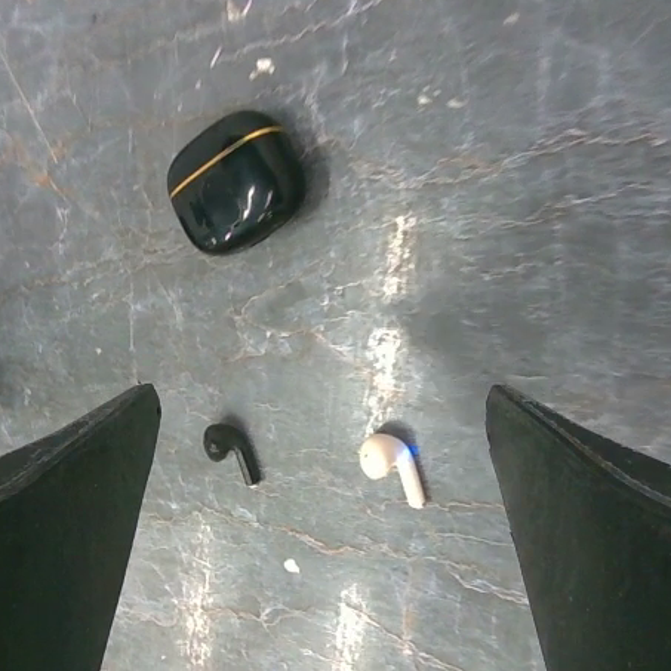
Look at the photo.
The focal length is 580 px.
What distance lies between the white earbud at (x=382, y=452) and the tips of the gripper? In millimeters, please. Answer in a sentence.
Answer: The gap from the gripper tips to the white earbud at (x=382, y=452) is around 67 millimeters.
Compute the lateral displacement of the black earbud at (x=221, y=437) from the center of the fingertips. In millimeters, please. Answer in a sentence.
Answer: Seen from the wrist camera, the black earbud at (x=221, y=437) is offset from the fingertips by 43 millimeters to the left.
